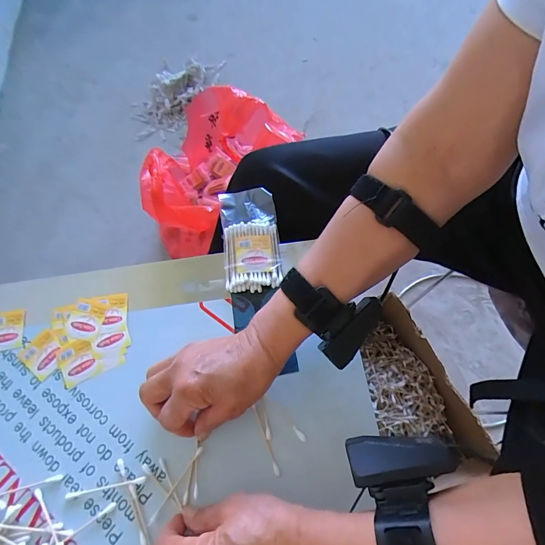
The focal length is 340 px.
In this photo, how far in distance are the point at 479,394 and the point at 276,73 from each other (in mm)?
1080

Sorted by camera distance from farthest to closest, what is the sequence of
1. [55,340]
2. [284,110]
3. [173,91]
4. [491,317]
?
1. [284,110]
2. [173,91]
3. [491,317]
4. [55,340]

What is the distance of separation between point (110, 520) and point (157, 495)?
4.5 centimetres

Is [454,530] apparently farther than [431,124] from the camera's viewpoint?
No

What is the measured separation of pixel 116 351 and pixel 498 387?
400 millimetres

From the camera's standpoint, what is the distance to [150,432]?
0.328 meters

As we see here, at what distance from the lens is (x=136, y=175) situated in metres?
1.072

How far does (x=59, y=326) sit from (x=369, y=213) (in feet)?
1.121

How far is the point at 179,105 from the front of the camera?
1115 millimetres

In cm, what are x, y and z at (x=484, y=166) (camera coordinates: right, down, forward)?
(15.0, -7.5, 24.0)

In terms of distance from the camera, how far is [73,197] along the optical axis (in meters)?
1.017

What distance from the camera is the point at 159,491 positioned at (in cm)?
30.6

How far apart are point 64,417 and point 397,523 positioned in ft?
1.020

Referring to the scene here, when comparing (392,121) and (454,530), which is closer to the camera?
(454,530)

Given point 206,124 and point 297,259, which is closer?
point 297,259

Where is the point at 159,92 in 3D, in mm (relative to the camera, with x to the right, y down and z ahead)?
(-375, -598, 1124)

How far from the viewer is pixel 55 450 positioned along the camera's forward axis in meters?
0.324

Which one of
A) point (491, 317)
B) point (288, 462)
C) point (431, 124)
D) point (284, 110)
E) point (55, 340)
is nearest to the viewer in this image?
point (431, 124)

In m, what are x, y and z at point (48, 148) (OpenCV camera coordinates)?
(-0.734, -0.408, 1.110)

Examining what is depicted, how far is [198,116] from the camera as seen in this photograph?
2.576ft

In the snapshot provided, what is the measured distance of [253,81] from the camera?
1132 millimetres

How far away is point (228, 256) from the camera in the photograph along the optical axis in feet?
1.280

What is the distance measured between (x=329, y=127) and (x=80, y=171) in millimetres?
791
